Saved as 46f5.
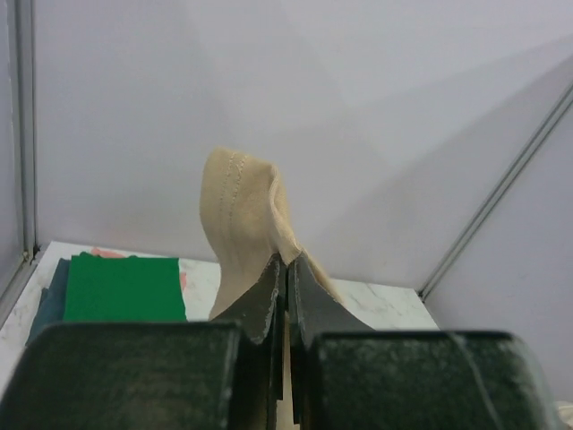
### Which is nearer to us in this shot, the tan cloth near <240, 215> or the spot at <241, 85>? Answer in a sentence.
Looking at the tan cloth near <240, 215> and the spot at <241, 85>, the camera sits closer to the tan cloth near <240, 215>.

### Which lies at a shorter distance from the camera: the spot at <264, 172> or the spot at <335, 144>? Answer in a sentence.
Of the spot at <264, 172> and the spot at <335, 144>, the shallower in depth is the spot at <264, 172>.

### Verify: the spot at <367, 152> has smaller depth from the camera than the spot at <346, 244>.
Yes.

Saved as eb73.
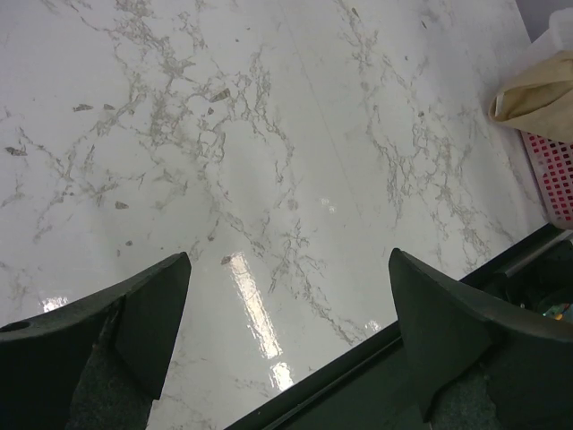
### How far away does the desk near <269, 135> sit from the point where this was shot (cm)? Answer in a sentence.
Seen from the camera, the desk near <269, 135> lies at a depth of 37.7 cm.

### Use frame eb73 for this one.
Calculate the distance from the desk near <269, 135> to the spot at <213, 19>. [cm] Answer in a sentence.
The vector from the desk near <269, 135> to the spot at <213, 19> has a length of 13.7 cm.

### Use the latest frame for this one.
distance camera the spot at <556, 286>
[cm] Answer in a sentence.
The spot at <556, 286> lies at roughly 49.4 cm from the camera.

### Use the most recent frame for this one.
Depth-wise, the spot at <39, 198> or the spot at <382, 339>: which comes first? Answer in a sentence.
The spot at <39, 198> and the spot at <382, 339> differ in depth, and the closer of them is the spot at <39, 198>.

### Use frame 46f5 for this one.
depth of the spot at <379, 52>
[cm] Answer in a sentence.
Relative to the camera, the spot at <379, 52> sits at a depth of 76.2 cm.

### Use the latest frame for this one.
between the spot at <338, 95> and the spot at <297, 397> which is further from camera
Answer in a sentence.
Between the spot at <338, 95> and the spot at <297, 397>, the greater distance from the camera belongs to the spot at <338, 95>.

